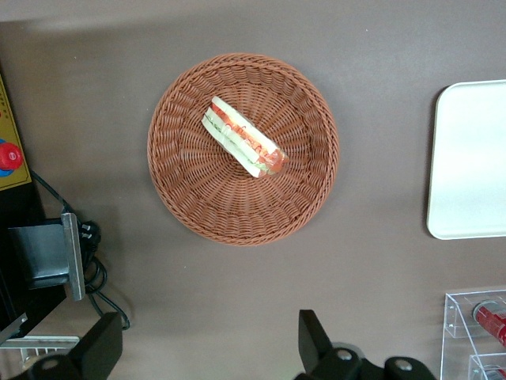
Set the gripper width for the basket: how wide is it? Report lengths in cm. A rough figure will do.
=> 29
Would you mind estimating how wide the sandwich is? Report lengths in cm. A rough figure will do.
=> 5
